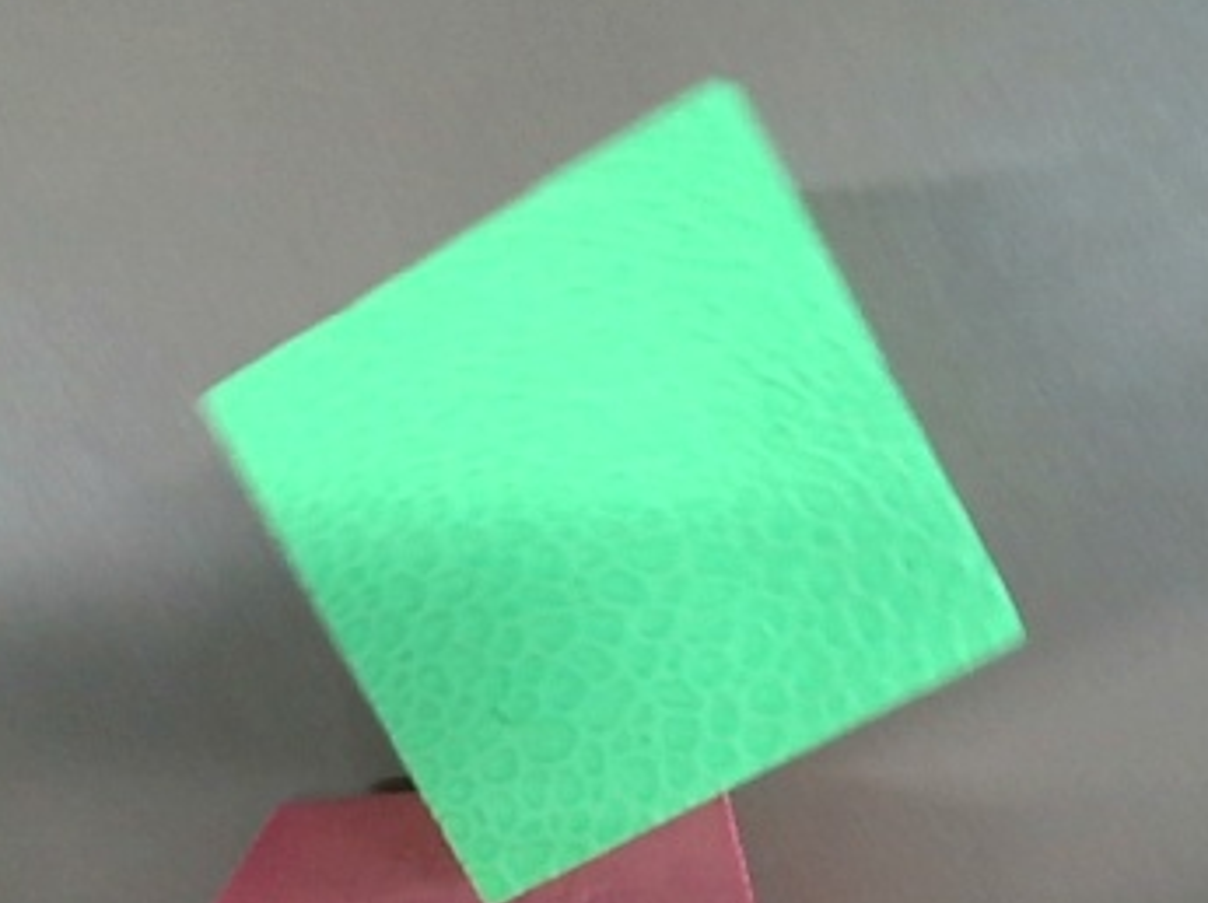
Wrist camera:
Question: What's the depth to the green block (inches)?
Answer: approx. 5.0 inches

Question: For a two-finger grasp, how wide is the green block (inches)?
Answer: approx. 2.3 inches

